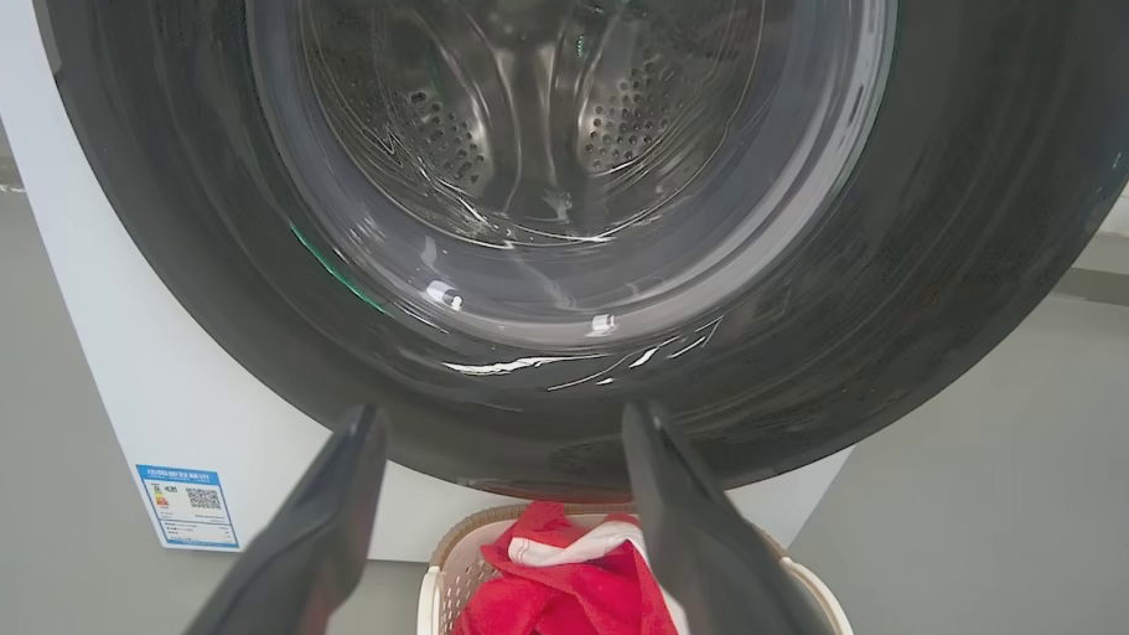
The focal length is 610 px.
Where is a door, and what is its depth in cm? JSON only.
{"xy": [951, 261], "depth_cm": 28.4}
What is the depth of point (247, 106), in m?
0.318
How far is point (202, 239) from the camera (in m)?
0.329
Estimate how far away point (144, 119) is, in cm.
29.3
